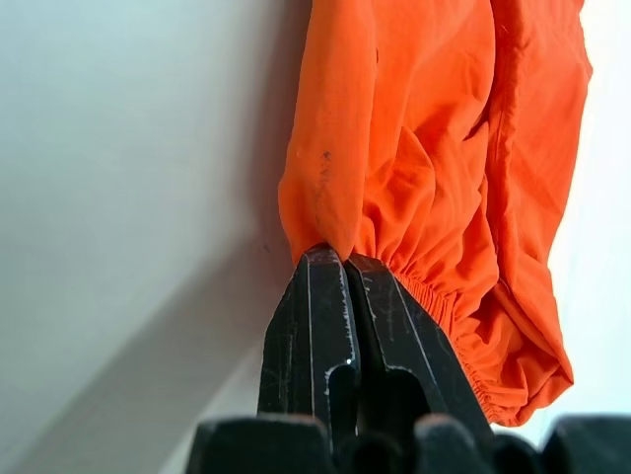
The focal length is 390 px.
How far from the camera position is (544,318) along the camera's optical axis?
0.625ft

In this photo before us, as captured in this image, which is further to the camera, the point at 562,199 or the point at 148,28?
the point at 562,199

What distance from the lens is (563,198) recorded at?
0.21 m

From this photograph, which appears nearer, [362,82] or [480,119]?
[362,82]

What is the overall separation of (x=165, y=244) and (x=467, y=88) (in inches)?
4.79

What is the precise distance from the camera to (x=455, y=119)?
0.14 meters

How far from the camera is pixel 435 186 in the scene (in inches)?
4.85

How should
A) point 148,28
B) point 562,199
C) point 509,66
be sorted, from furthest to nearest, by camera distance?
1. point 562,199
2. point 509,66
3. point 148,28

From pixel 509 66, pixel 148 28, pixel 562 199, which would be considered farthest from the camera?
pixel 562 199

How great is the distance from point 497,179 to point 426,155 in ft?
0.23

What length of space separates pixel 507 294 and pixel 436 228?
74 millimetres

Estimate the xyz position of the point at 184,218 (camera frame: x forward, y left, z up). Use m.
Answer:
(0.087, 0.028, 0.004)

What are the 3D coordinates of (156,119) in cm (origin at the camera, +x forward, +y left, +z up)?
(7.9, 3.2, 2.4)

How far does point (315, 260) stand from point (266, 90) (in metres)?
0.05

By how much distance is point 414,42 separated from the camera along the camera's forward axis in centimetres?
11.2

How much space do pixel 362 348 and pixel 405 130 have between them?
0.07 meters

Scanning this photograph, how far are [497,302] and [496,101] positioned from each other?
0.290ft

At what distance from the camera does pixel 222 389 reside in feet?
0.32

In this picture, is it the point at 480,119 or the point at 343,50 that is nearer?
the point at 343,50

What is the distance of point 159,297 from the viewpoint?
0.278ft

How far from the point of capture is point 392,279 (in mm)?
74

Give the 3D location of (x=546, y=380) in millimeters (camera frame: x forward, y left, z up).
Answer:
(187, -115, -70)

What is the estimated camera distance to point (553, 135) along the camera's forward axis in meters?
0.19
